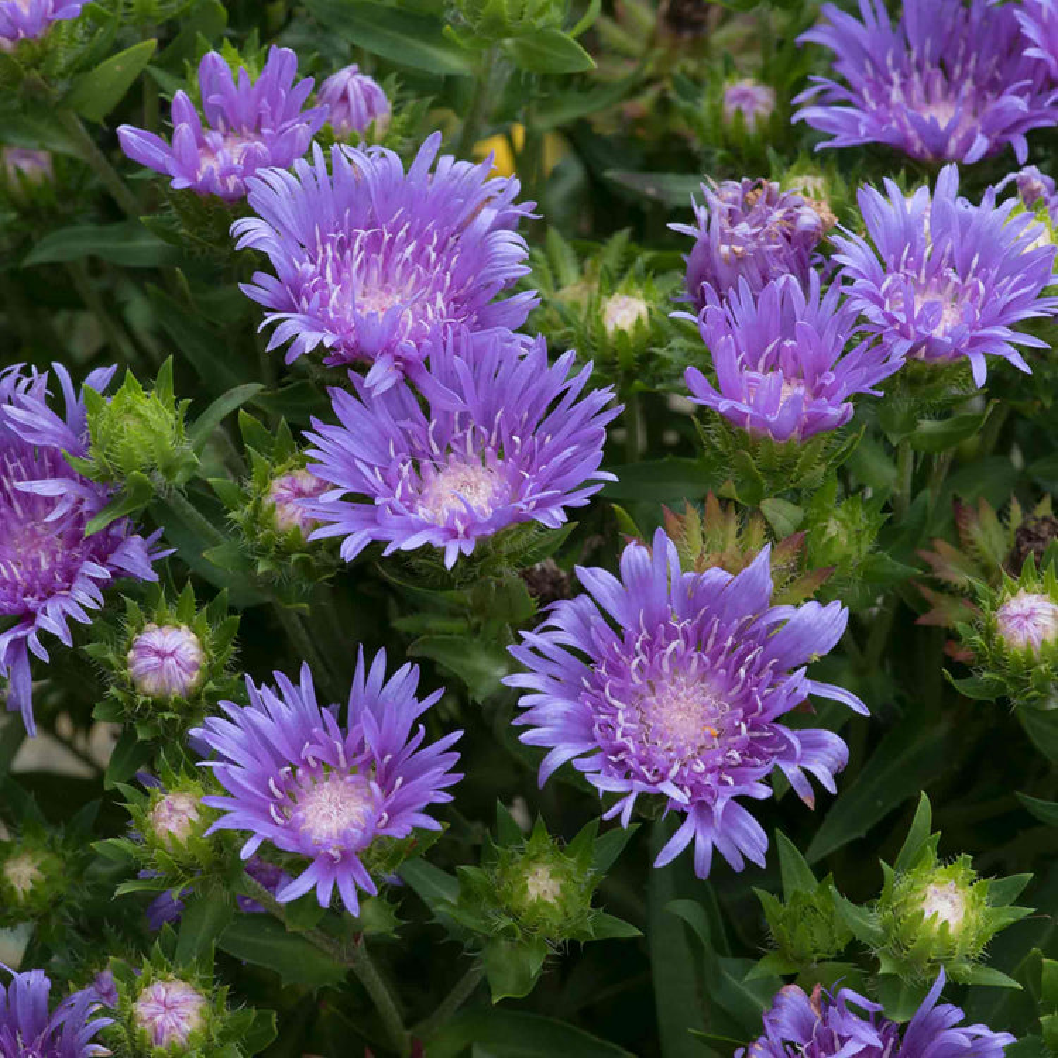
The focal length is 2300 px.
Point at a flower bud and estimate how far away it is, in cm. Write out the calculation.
Position in the image: (167, 662)
Edges: (134, 687), (198, 636)
Size in pixels = sqrt((198 - 134)^2 + (687 - 636)^2) = 82 px
True size: about 1.6 cm
Distance = focal length * true size / size in pixels = 2300 * 1.6 / 82 = 44.9 cm
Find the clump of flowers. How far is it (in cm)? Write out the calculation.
Position in the image: (683, 696)
Edges: (539, 628), (838, 769)
Size in pixels = sqrt((838 - 539)^2 + (769 - 628)^2) = 331 px
True size: about 6.4 cm
Distance = focal length * true size / size in pixels = 2300 * 6.4 / 331 = 44.5 cm
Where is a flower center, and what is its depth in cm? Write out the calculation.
Position in the image: (461, 493)
Edges: (419, 501), (505, 483)
Size in pixels = sqrt((505 - 419)^2 + (501 - 483)^2) = 88 px
True size: about 1.8 cm
Distance = focal length * true size / size in pixels = 2300 * 1.8 / 88 = 47.0 cm
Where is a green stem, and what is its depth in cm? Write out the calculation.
Position in the image: (99, 162)
Edges: (59, 109), (138, 217)
Size in pixels = sqrt((138 - 59)^2 + (217 - 109)^2) = 134 px
True size: about 3.2 cm
Distance = focal length * true size / size in pixels = 2300 * 3.2 / 134 = 54.9 cm
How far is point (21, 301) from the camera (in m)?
0.622
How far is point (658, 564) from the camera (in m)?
0.440
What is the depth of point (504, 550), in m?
0.453
